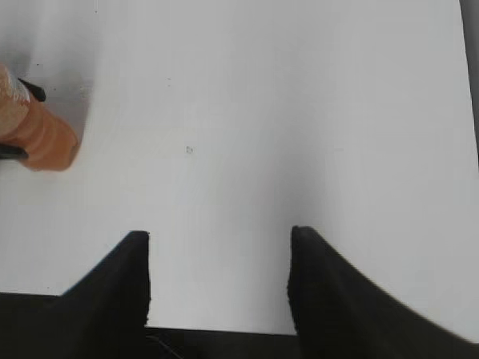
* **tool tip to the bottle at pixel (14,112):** 26 centimetres
